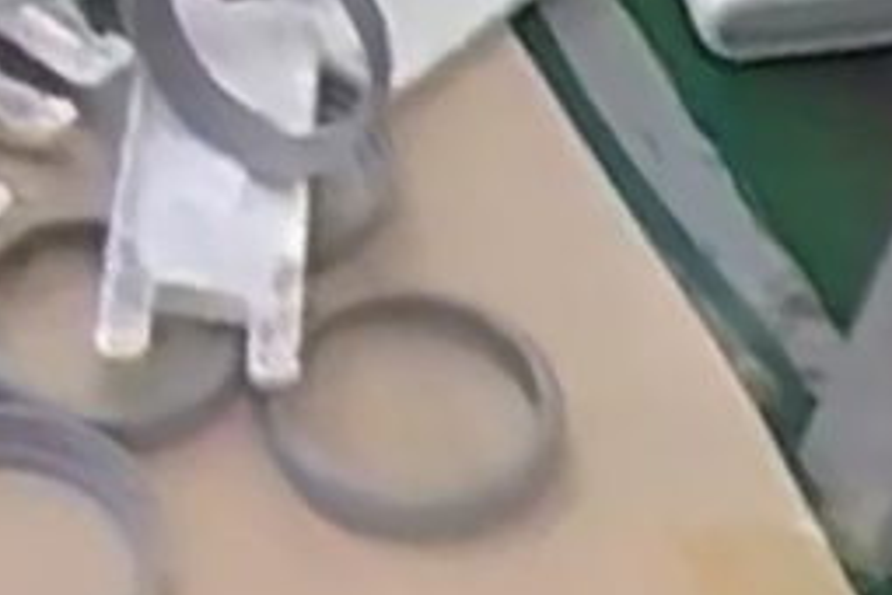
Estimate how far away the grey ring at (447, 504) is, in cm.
53.8
